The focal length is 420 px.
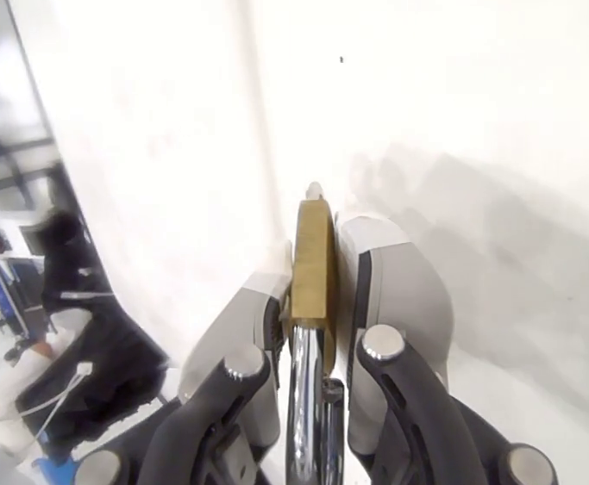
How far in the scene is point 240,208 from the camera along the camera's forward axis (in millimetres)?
212

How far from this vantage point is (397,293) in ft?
0.30

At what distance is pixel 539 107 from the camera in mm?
90

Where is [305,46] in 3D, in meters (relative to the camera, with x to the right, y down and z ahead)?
(0.004, -0.065, 0.139)

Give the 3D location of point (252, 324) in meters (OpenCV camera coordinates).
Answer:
(-0.010, 0.019, 0.095)

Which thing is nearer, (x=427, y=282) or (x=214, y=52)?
(x=427, y=282)

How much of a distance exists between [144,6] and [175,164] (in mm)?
81

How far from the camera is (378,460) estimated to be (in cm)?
8.2

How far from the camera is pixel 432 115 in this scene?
11.3 centimetres

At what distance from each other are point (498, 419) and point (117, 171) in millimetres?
316

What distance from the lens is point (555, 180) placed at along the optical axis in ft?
0.31

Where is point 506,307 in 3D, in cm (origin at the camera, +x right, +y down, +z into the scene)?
(6.2, 1.9, 11.6)

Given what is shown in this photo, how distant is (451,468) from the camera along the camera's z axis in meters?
0.06

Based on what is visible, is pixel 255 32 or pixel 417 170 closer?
pixel 417 170

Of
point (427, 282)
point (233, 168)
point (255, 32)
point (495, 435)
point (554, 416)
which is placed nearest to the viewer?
point (495, 435)

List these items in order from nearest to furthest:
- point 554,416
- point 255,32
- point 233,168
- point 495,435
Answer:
point 495,435, point 554,416, point 255,32, point 233,168

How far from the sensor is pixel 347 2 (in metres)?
0.12

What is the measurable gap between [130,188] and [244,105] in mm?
186

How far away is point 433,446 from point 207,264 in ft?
0.73

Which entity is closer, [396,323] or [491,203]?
[396,323]

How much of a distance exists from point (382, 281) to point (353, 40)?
76 millimetres

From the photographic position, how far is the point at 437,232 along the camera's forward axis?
0.13 m
